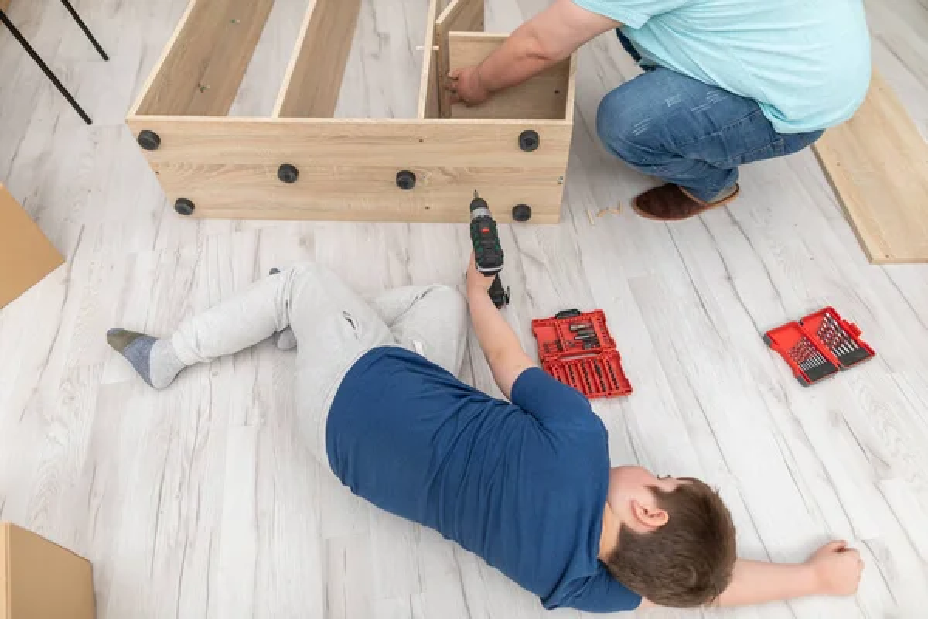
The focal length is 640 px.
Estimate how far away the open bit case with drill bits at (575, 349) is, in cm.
125.4
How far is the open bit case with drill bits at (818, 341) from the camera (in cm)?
127.8
